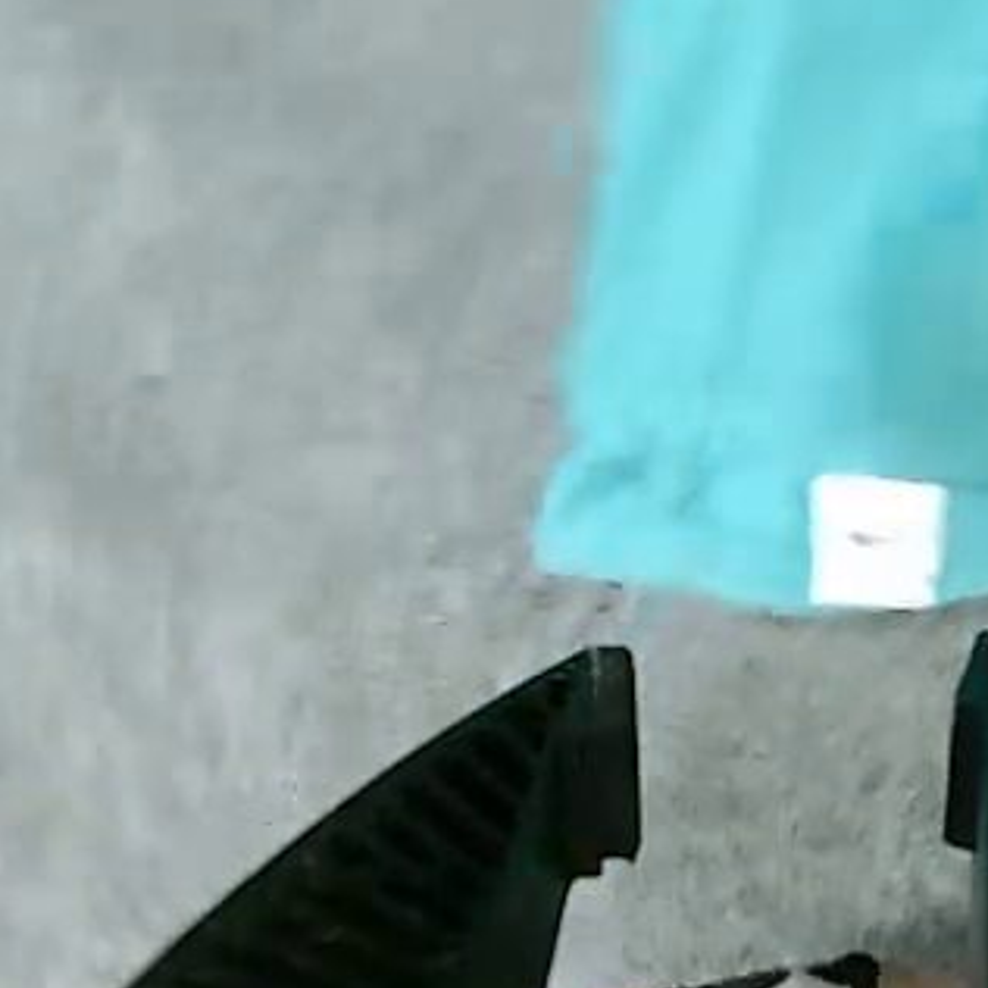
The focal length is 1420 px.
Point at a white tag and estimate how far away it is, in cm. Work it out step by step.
Position in the image: (877, 539)
Endpoints: (878, 479), (878, 608)
Size in the image = 608 - 479 = 129 px
True size ≈ 1.8 cm
Depth = focal length * true size / size in the image = 1420 * 1.8 / 129 = 19.8 cm
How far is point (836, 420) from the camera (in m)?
0.186
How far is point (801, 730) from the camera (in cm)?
20.4
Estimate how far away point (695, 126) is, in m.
0.174
